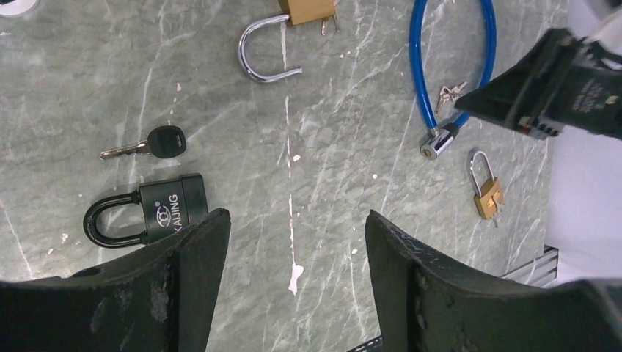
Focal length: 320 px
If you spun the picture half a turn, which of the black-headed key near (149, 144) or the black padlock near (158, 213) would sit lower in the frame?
the black-headed key

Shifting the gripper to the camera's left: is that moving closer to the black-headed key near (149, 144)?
yes

